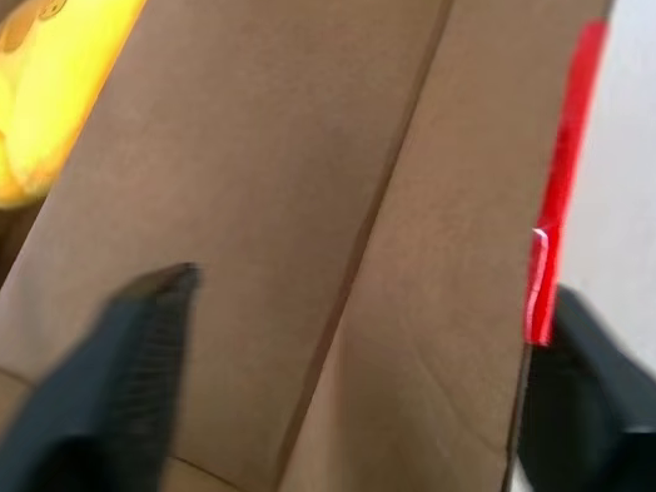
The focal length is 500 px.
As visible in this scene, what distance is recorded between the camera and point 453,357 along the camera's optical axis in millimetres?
70

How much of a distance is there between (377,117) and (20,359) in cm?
12.3

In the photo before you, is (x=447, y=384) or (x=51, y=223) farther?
(x=51, y=223)

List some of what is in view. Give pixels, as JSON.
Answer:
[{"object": "red tape", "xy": [557, 174]}]

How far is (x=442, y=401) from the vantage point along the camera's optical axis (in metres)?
0.069

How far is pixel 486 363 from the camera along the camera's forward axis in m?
0.064

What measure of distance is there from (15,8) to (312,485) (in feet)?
0.671

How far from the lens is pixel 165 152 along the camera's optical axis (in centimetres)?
15.0

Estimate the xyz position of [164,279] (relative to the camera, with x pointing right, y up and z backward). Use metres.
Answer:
(-0.030, -0.006, -0.092)

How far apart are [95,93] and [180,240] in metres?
0.068

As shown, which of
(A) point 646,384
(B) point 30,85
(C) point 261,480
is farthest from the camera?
(B) point 30,85

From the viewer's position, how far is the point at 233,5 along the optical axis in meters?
0.160

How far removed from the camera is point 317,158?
14.0 cm

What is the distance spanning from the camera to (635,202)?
0.499ft

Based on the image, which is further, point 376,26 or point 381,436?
point 376,26

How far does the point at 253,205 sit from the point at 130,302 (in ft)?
0.222

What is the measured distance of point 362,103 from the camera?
14.2 cm

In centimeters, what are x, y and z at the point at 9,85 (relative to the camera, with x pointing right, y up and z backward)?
(-11.1, 5.6, -16.9)
